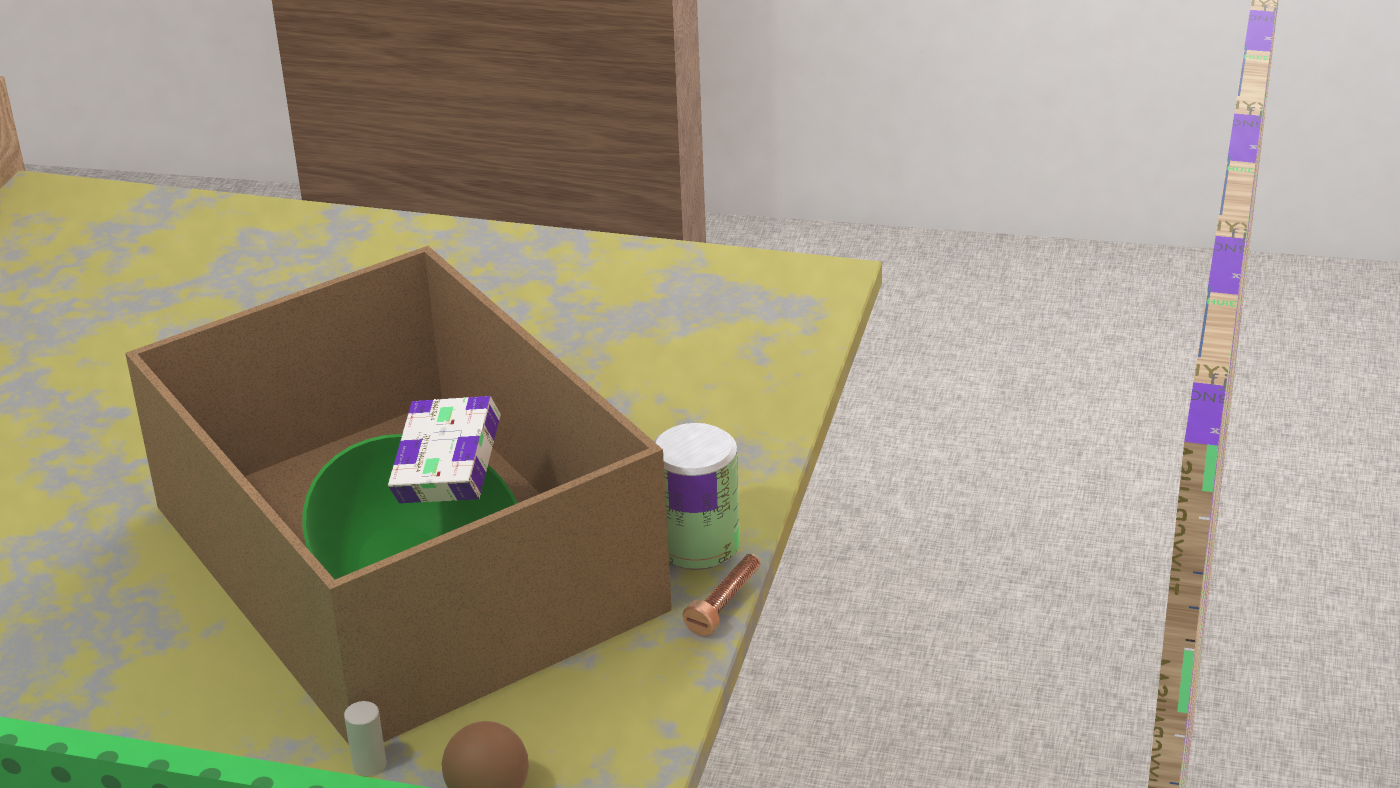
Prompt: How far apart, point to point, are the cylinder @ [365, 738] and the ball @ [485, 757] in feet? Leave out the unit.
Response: 0.4

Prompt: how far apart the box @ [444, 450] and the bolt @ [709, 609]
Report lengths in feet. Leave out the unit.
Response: 0.9

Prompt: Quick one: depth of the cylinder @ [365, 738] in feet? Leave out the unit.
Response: 5.9

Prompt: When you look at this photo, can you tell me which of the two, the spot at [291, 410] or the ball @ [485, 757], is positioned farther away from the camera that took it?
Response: spot at [291, 410]

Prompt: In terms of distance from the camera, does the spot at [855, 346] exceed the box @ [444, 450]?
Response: yes

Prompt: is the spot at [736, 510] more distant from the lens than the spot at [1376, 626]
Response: no

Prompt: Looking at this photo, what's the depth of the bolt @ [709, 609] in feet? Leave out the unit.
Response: 6.4

